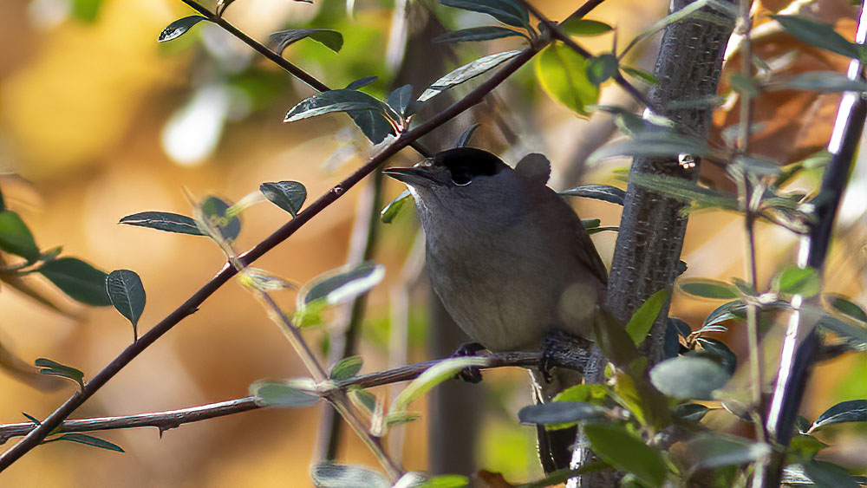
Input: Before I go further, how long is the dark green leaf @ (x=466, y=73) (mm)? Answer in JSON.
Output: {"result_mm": 25}
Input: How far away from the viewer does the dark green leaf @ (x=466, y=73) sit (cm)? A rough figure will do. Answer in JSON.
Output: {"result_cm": 29}
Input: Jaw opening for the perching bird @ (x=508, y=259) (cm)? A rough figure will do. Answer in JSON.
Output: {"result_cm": 5}
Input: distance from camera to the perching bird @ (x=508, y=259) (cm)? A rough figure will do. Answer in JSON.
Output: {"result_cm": 42}
